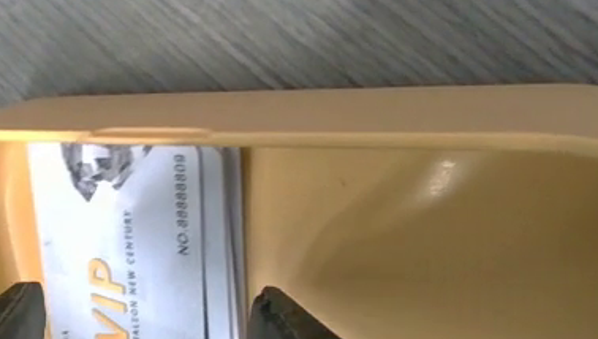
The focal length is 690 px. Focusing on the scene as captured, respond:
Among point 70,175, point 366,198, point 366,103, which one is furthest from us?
point 70,175

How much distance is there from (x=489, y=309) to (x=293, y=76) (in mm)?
59

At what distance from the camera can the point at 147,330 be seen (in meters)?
0.170

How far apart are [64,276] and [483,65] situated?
116 mm

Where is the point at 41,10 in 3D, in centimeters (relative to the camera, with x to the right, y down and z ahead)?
(-6.5, -4.1, 16.9)

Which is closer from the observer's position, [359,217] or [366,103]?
[366,103]

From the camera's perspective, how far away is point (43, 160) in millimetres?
168

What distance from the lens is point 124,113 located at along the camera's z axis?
0.131m

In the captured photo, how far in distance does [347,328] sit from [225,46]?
66mm

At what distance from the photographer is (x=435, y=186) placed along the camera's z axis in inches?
5.31

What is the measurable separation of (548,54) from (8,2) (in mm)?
128

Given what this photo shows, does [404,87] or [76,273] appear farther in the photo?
[76,273]

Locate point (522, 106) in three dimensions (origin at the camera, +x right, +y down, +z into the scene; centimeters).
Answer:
(3.1, -0.9, 10.6)

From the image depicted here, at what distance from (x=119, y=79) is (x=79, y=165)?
2.3 cm

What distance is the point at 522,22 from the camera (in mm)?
127

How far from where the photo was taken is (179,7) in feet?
0.500

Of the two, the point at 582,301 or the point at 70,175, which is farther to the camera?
the point at 70,175

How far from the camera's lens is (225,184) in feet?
0.490

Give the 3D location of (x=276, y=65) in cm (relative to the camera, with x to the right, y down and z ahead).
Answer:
(-0.5, -2.2, 14.7)

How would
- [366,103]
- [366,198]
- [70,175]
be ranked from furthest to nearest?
[70,175]
[366,198]
[366,103]

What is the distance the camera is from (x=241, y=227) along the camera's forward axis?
0.499 feet

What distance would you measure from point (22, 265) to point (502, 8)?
14.0cm

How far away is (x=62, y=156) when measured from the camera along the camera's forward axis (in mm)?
165
